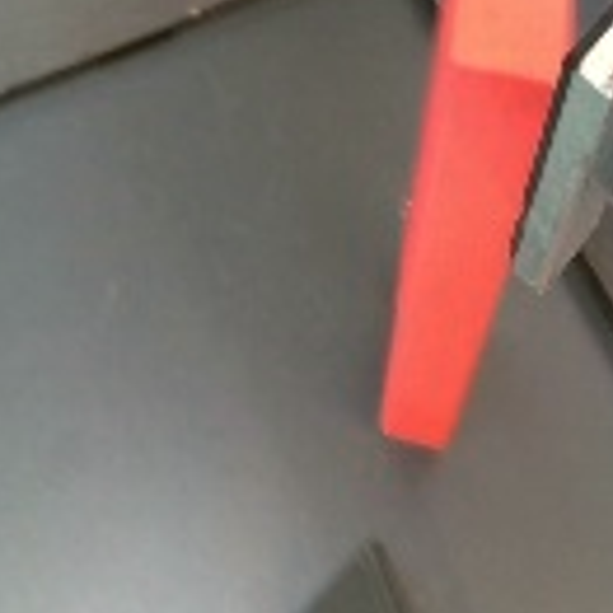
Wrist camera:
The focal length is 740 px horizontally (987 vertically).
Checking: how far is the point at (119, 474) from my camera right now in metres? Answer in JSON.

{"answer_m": 0.268}

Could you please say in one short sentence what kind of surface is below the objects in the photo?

Below the objects is a plain, dark grey surface.

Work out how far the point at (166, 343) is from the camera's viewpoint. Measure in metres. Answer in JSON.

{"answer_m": 0.286}

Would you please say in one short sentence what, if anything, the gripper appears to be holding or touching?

The gripper appears to be holding or touching a long red block.

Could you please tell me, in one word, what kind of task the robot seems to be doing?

Manipulation

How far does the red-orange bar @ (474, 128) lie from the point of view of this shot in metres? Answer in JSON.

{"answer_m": 0.151}

